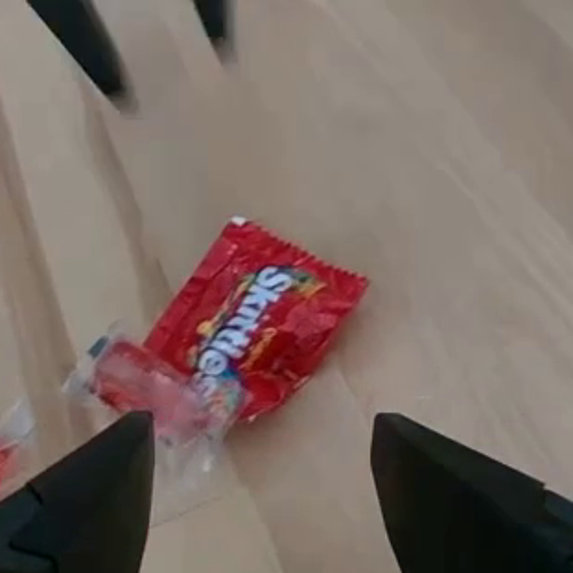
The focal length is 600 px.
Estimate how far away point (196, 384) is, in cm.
21.1
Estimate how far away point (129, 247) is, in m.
0.257
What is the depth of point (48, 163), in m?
0.287
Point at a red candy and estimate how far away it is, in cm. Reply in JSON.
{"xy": [247, 325], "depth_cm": 21.4}
